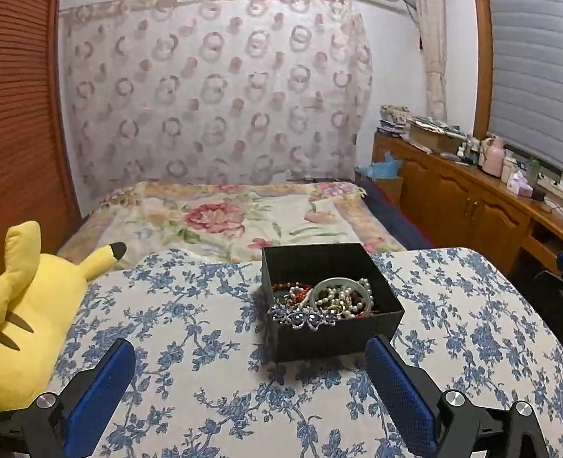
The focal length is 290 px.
The yellow plush toy near column 23, row 314 has a depth from the camera of 36.0 cm.
The estimated depth of the blue-flowered cloth near column 204, row 407 from the camera is 21.0 cm.
In camera coordinates, the floral blanket near column 232, row 216 has a depth of 120.0 cm.
Measured from the camera, the black open box near column 336, row 345 is 26.1 cm away.
The depth gap between the point at column 430, row 449 and the farther point at column 157, row 400 is 15.7 cm.
Out of the point at column 459, row 156 and the point at column 394, row 134, the one further from the camera is the point at column 394, row 134.
